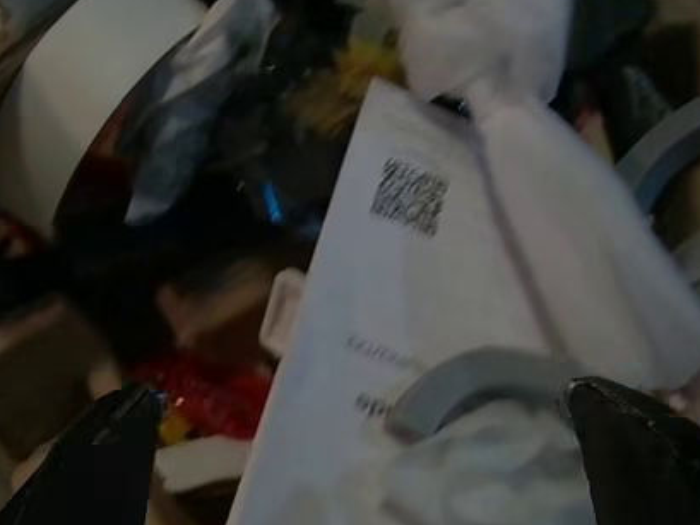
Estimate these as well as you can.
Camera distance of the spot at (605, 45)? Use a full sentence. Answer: The camera is separated from the spot at (605, 45) by 22.2cm.
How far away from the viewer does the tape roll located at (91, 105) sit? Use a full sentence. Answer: The camera sees the tape roll located at (91, 105) at a depth of 16.4cm.
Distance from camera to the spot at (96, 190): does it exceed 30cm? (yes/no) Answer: No.
